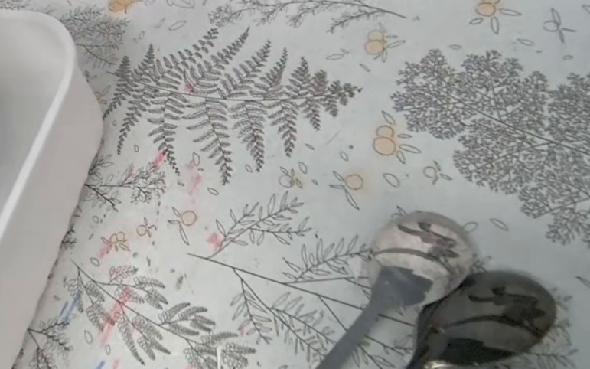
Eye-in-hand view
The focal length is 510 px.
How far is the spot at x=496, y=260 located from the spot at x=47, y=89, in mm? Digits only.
270
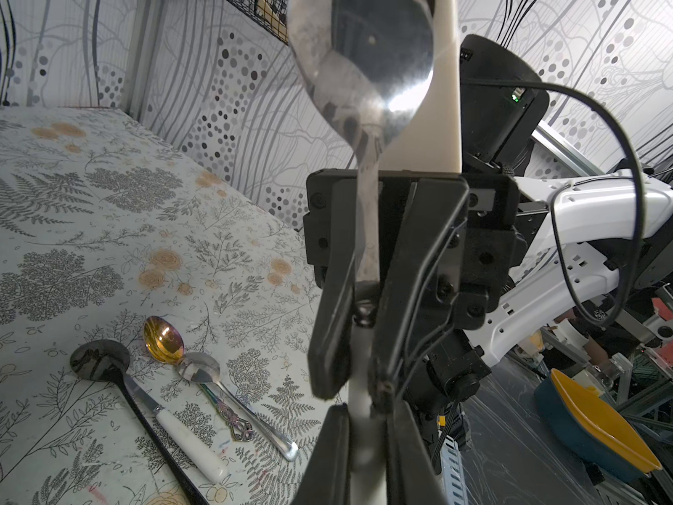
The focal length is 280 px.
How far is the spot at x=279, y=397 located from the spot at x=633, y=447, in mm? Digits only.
780
